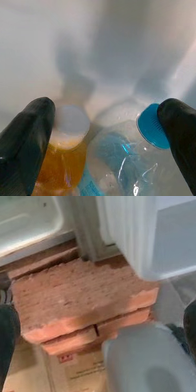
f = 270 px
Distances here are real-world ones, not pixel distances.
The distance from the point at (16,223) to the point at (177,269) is 24.7 cm.
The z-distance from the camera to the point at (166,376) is 18.6 cm.
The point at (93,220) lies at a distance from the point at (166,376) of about 18.7 cm.
